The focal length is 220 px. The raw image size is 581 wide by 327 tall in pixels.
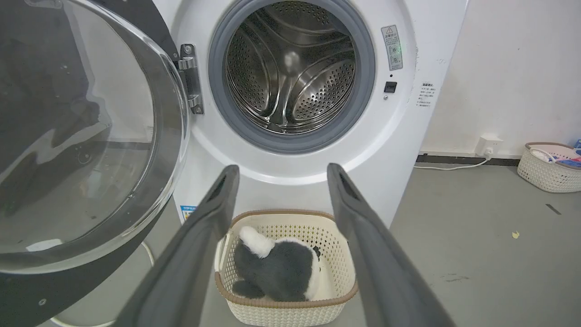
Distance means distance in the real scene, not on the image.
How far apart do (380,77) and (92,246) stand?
20.61 inches

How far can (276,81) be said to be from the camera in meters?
0.76

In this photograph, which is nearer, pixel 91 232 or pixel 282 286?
pixel 91 232

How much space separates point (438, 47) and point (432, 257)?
589 mm

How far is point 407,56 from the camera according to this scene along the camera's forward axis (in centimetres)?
41.5

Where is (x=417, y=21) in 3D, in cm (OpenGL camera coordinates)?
(22.2, 24.0, -37.3)

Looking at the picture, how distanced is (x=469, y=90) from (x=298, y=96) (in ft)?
2.56

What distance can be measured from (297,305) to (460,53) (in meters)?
1.08

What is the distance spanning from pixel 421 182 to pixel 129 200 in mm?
1065

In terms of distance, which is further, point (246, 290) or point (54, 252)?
point (246, 290)

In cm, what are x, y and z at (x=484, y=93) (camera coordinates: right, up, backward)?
(86.4, 28.9, -94.2)

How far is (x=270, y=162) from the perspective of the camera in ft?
1.79

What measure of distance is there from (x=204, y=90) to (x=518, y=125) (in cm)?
138.9

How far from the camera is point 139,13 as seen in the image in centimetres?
29.9

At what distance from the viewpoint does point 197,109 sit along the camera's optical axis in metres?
0.48

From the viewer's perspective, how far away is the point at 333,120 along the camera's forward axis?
50.9cm

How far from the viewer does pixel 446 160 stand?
1.10m

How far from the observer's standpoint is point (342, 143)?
0.52m

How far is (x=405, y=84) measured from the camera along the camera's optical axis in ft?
1.45

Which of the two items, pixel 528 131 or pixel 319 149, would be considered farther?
pixel 528 131

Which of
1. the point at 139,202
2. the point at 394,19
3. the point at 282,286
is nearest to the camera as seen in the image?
the point at 139,202

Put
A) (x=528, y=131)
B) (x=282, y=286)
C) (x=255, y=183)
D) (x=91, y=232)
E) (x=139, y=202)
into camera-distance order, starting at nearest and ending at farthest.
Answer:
(x=91, y=232) → (x=139, y=202) → (x=282, y=286) → (x=255, y=183) → (x=528, y=131)

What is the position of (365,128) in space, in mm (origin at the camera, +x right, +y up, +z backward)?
(169, 68, -495)
